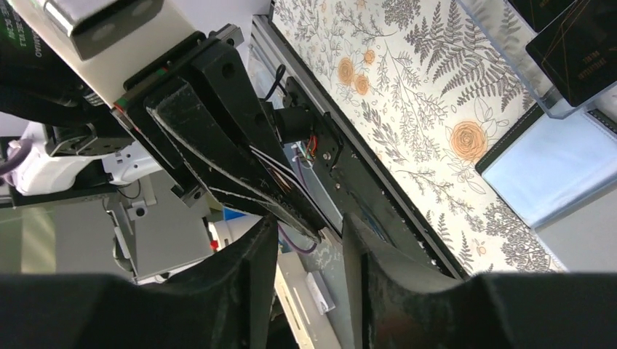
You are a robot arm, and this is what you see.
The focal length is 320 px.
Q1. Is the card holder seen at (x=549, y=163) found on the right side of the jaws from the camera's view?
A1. Yes

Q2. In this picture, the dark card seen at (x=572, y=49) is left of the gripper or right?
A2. That's right.

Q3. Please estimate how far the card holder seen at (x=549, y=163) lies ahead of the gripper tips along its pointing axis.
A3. 8.7 cm along the approach axis.

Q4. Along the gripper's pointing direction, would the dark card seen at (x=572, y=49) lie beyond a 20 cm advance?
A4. No

